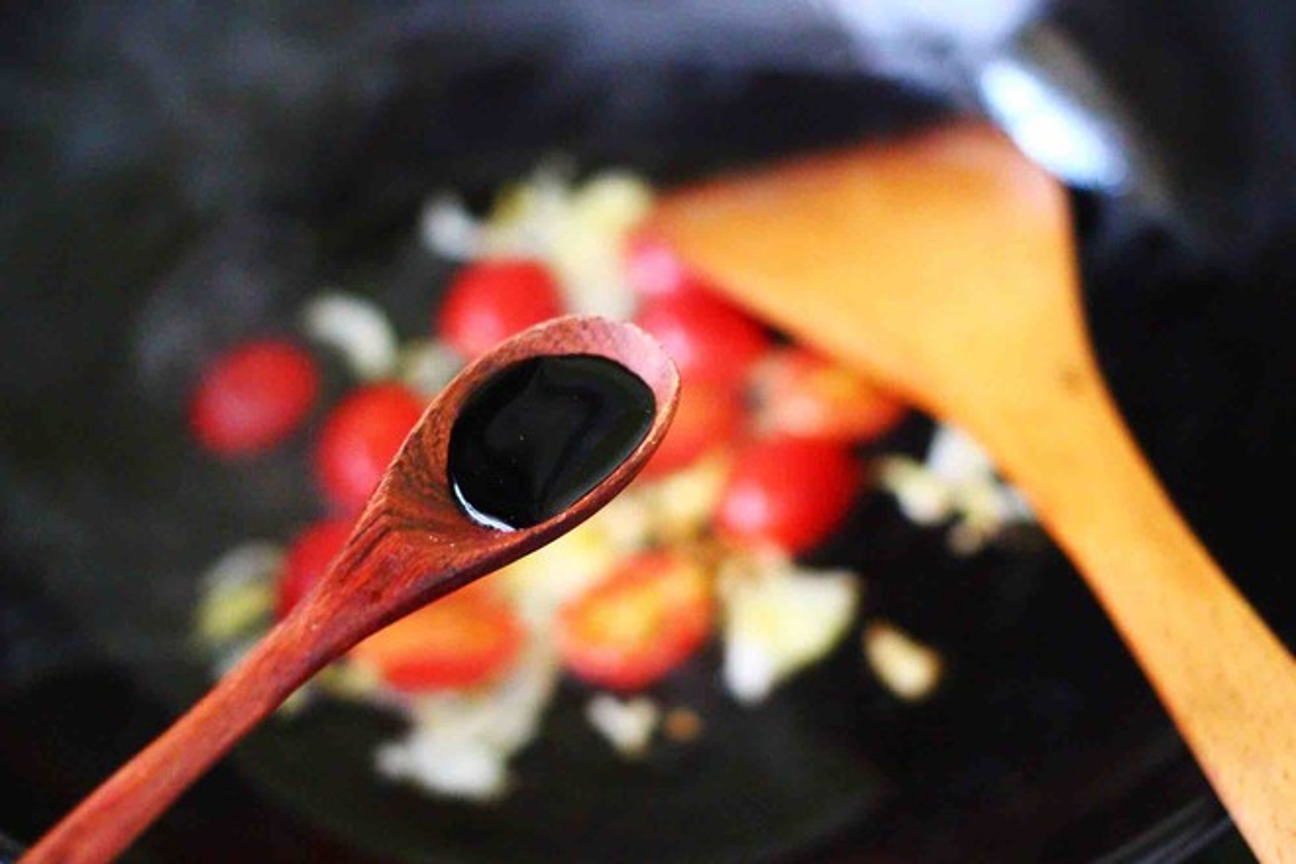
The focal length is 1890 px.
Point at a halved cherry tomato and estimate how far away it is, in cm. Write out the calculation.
Pixel: (446, 643)
Edge pixels: (354, 658), (521, 623)
Span in the image = sqrt((521 - 354)**2 + (658 - 623)**2) = 171 px
Physical span ~ 2.7 cm
Depth = focal length * physical span / span in the image = 1890 * 2.7 / 171 = 29.8 cm
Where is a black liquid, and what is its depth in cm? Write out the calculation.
Pixel: (544, 436)
Edge pixels: (456, 491), (639, 378)
Span in the image = sqrt((639 - 456)**2 + (491 - 378)**2) = 215 px
Physical span ~ 2.7 cm
Depth = focal length * physical span / span in the image = 1890 * 2.7 / 215 = 23.7 cm
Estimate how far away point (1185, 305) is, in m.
0.32
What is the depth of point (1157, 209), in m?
0.33
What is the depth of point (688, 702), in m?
0.30
